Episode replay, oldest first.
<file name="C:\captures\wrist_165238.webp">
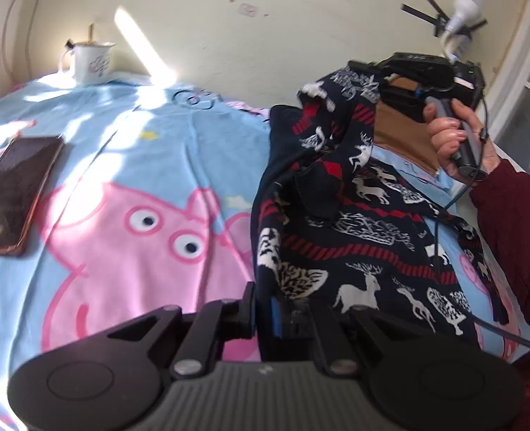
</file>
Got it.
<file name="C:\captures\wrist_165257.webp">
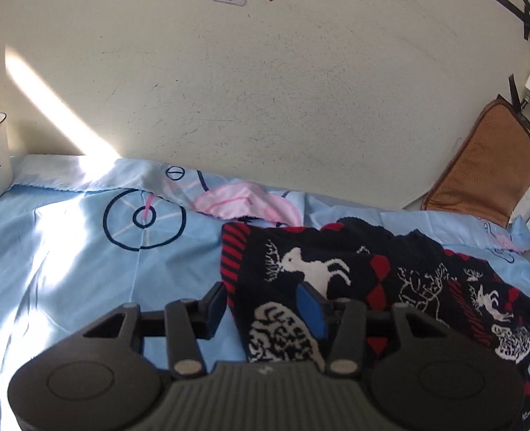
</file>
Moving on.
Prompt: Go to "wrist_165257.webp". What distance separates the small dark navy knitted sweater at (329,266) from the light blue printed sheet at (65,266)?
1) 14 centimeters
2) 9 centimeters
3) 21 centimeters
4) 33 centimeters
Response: 3

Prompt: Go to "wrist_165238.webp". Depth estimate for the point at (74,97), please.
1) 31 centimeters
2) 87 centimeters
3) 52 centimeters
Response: 1

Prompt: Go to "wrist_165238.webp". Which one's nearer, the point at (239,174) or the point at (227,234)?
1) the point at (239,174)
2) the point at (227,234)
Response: 2

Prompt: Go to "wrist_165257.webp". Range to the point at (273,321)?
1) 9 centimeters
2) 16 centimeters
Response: 2

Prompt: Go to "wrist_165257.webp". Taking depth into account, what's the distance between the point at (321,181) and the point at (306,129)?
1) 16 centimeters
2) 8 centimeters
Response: 2

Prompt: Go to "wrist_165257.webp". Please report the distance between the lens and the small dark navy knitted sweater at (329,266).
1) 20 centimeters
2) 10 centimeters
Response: 1

